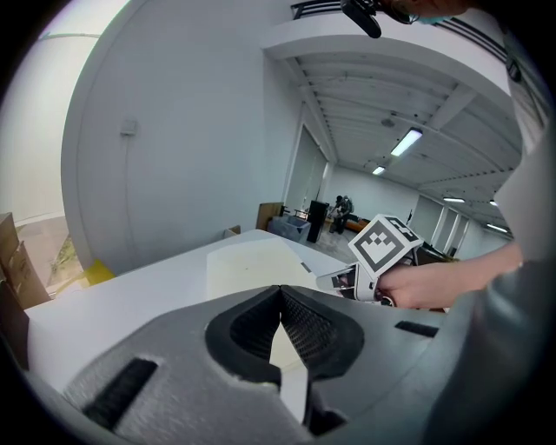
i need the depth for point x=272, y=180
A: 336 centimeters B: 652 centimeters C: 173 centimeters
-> C
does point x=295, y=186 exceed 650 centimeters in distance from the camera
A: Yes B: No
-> B
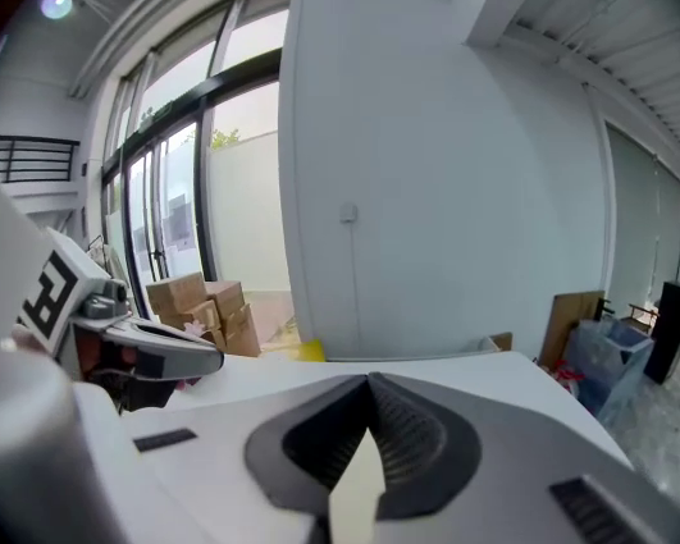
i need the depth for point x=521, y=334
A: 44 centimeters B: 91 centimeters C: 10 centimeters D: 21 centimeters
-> B
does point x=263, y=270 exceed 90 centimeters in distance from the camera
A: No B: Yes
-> B
